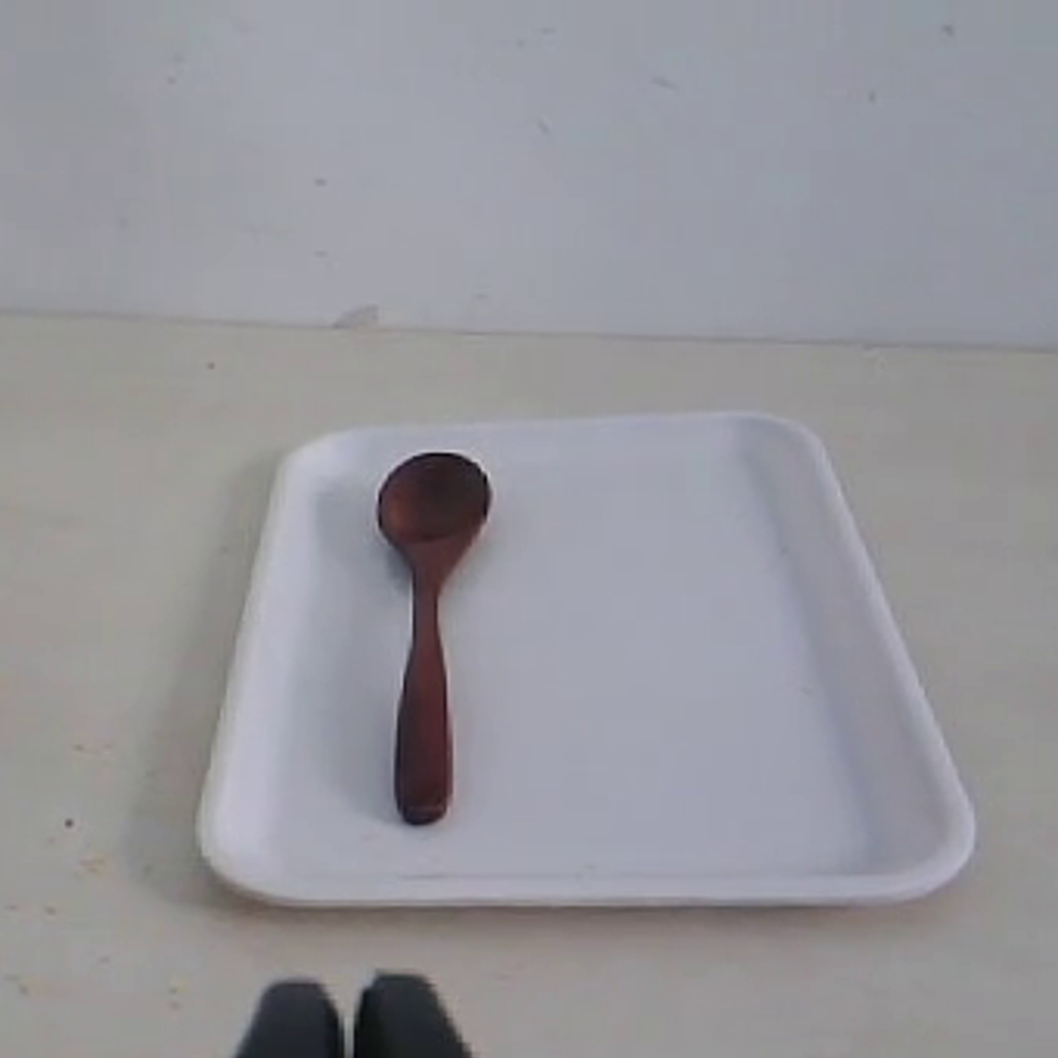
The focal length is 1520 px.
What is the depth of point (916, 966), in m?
0.358
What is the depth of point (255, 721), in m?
0.443
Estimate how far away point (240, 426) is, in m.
0.620
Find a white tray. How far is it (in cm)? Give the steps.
Pixel: (690, 712)
Edge pixels: (235, 665), (908, 656)
Size in pixels = sqrt((908 - 235)^2 + (665 - 656)^2) = 673 px
Actual size: about 19.7 cm
Distance = focal length * actual size / size in pixels = 1520 * 19.7 / 673 = 44.5 cm
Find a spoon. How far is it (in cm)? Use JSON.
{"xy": [435, 497], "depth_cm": 52.8}
